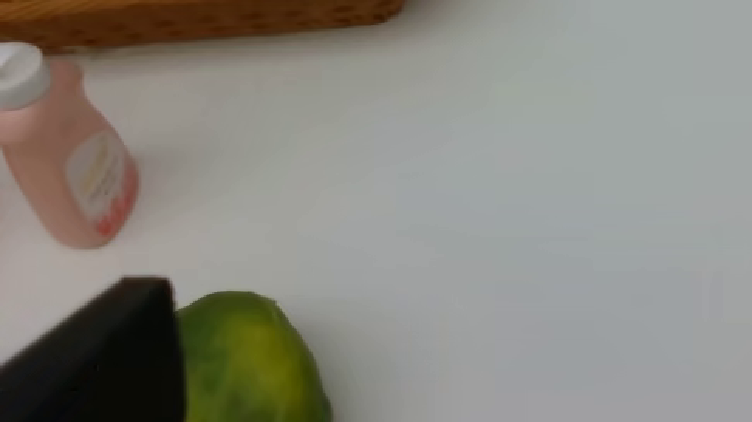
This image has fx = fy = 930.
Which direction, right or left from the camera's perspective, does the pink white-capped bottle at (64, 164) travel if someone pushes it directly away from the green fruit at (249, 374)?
left
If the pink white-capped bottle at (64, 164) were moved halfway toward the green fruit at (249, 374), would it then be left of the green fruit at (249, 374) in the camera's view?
yes
